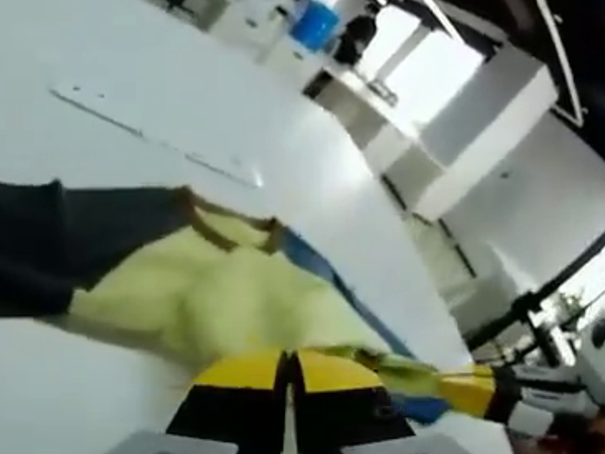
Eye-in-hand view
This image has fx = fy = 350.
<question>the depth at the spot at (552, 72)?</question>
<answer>Approximately 335.2 cm.</answer>
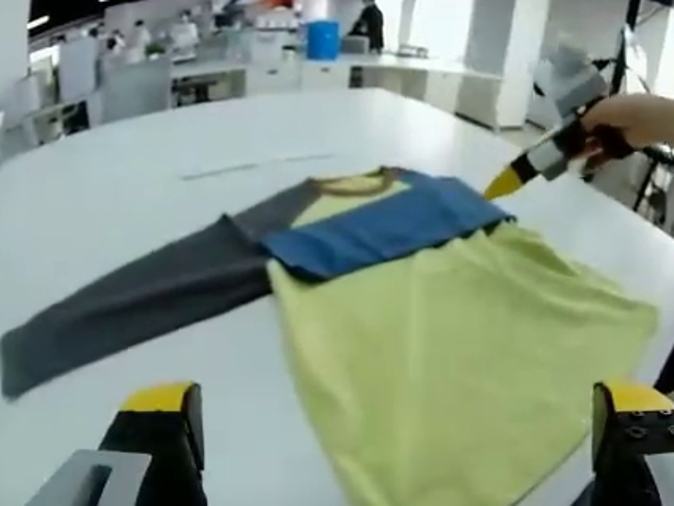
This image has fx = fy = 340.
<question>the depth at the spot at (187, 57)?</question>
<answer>Approximately 334.8 cm.</answer>
